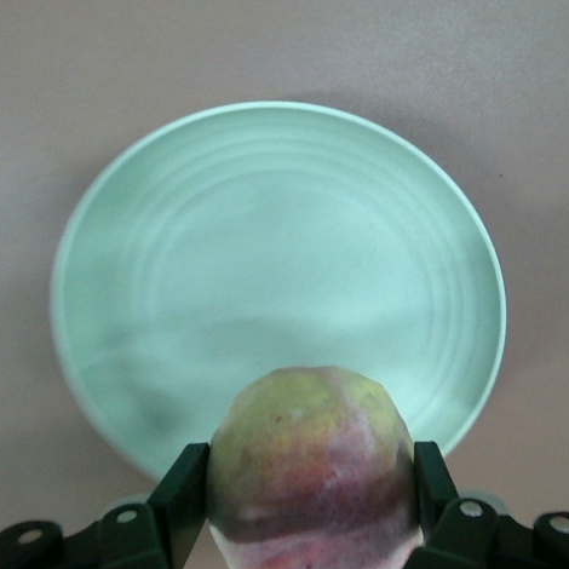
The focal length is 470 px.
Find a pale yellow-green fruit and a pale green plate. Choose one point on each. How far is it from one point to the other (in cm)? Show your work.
Pale yellow-green fruit: at (311, 483), depth ≈ 13.5 cm
Pale green plate: at (263, 236), depth ≈ 24.5 cm
Gap in the image plane ≈ 9.1 cm
Depth gap = 24.5 - 13.5 = 11.0 cm
Straight-line distance = √(gap in the image plane² + depth gap²) = √(9.1² + 11.0²) = 14.3 cm
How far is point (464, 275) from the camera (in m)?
0.246
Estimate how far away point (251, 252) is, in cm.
24.7
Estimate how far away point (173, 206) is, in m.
0.237
